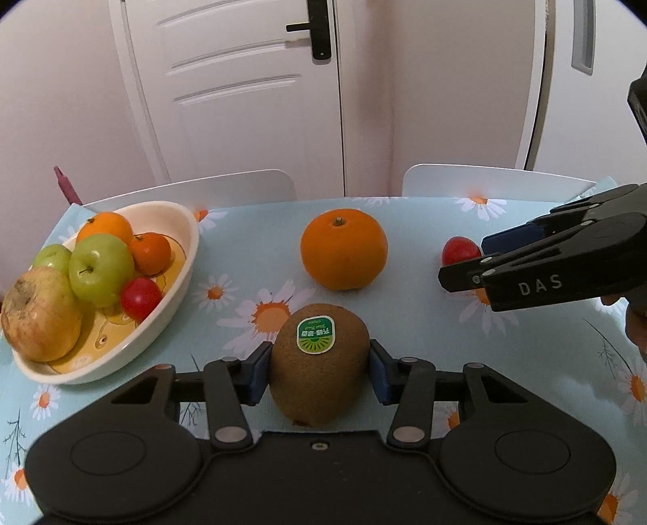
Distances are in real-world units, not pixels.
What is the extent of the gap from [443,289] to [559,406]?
118 mm

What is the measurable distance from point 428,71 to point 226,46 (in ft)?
2.36

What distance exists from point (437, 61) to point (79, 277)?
715 mm

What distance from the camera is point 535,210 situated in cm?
26.3

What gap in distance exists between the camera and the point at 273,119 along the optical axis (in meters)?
1.02

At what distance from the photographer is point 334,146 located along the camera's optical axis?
1.10m

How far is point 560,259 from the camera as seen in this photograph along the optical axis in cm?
9.0

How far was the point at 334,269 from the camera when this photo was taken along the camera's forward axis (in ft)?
0.62

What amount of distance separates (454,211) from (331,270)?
157 millimetres

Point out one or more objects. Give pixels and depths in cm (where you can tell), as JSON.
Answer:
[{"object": "brownish fruit", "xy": [41, 315]}, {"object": "kiwi", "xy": [320, 364], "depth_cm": 12.6}, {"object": "bowl", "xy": [178, 259]}]

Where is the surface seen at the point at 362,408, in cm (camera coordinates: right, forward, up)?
(2.2, 14.9, -6.8)

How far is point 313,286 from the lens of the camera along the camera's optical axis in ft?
0.70

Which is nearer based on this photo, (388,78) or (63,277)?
(63,277)

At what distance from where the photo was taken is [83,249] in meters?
0.17

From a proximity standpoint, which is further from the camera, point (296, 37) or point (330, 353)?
point (296, 37)

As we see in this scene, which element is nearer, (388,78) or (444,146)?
(444,146)

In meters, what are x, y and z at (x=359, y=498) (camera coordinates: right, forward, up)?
(0.007, 0.043, -0.039)

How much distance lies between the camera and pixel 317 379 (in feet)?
0.41
